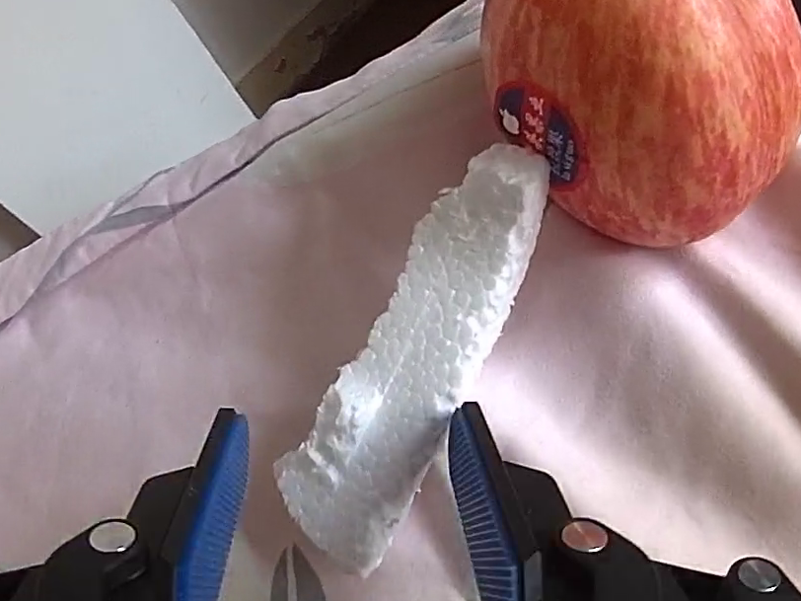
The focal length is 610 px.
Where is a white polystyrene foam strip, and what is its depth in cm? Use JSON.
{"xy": [346, 486], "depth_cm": 12.8}
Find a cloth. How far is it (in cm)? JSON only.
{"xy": [779, 388], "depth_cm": 11.2}
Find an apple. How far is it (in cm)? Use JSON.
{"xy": [642, 44], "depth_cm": 9.8}
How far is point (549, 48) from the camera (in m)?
0.110
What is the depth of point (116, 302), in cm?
20.2
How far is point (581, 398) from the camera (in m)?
0.131
